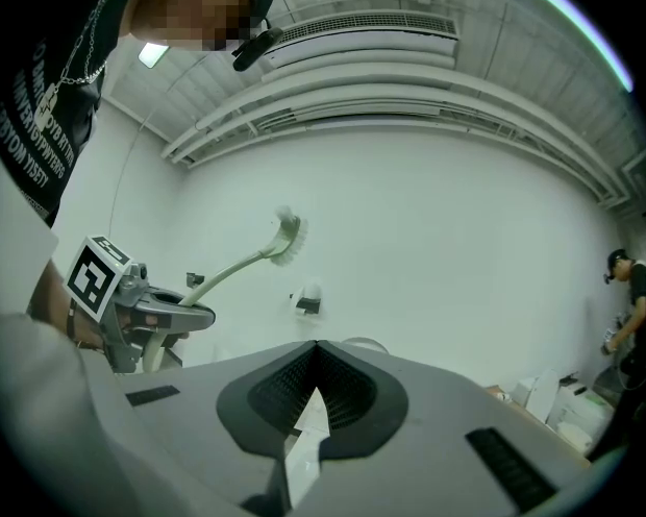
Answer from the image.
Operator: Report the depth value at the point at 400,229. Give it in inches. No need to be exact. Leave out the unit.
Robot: 38
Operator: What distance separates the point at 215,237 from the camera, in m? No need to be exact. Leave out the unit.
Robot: 1.37
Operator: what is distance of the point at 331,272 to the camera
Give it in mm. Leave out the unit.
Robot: 1019
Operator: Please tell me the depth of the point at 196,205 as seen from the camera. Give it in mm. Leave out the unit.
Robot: 1584
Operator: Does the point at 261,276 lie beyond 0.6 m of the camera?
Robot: Yes
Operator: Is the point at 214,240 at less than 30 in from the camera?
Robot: No
